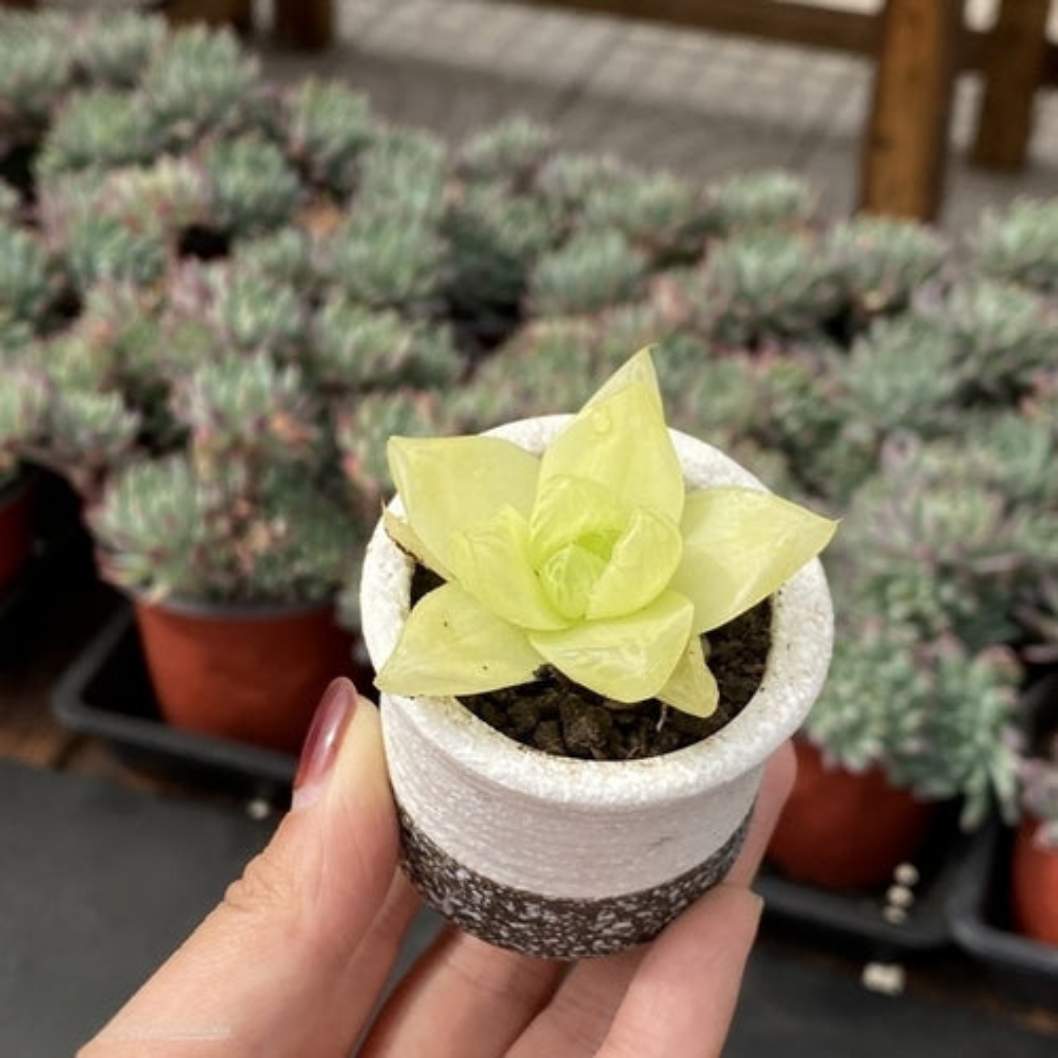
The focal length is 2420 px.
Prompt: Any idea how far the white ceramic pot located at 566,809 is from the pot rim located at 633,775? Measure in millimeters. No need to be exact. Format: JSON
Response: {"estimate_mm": 10}

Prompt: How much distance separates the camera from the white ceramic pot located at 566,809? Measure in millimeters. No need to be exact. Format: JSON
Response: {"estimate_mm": 308}

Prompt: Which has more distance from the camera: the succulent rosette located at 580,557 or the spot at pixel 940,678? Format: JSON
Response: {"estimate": "spot at pixel 940,678"}

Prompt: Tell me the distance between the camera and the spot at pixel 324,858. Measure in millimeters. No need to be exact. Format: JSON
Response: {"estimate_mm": 345}

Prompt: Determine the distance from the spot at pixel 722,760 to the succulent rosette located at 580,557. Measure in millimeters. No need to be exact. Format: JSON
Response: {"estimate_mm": 31}

